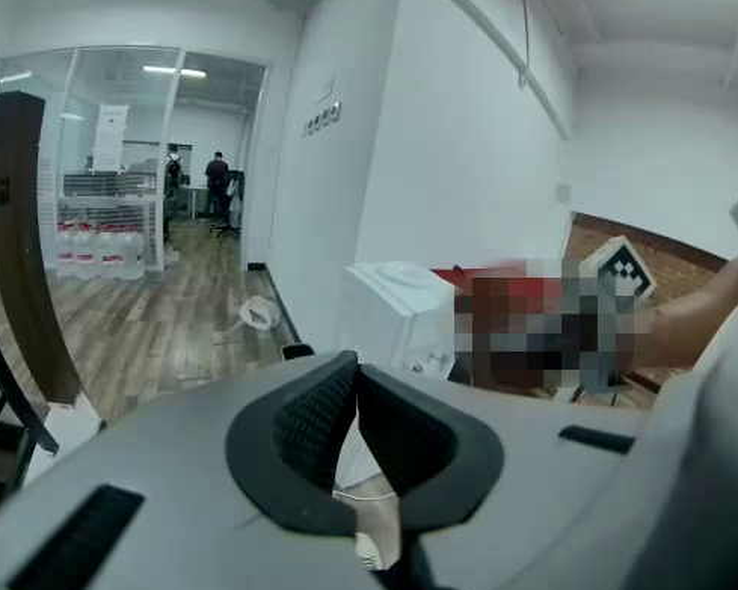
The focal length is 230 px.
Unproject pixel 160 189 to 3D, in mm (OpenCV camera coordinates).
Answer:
(-2097, -980, 1605)

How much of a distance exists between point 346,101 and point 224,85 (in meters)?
4.380

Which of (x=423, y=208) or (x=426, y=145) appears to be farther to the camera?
(x=423, y=208)

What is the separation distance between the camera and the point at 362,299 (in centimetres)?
57.6

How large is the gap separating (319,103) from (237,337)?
1.635 meters

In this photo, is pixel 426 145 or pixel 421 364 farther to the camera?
pixel 426 145

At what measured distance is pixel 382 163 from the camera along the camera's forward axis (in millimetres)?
731

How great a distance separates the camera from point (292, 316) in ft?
5.251

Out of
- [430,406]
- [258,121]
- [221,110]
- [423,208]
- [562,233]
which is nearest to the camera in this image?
[430,406]

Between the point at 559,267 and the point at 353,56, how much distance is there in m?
2.797

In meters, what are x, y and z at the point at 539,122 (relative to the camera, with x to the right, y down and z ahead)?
(1.374, -1.272, 1.237)

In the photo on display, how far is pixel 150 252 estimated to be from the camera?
70.69 inches

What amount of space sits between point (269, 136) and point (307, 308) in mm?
1908

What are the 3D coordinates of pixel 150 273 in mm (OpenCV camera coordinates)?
(-2241, -126, 1772)

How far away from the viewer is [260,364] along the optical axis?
1.289 m

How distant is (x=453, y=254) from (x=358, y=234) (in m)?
0.619

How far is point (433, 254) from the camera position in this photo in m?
1.092

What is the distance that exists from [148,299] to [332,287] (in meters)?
1.716

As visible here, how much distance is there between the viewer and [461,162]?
3.084ft

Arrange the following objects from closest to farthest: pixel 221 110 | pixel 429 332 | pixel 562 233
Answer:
pixel 429 332, pixel 562 233, pixel 221 110

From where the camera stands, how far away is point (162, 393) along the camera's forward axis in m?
0.882

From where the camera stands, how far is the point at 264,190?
2.093 m

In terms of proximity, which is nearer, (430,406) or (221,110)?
(430,406)
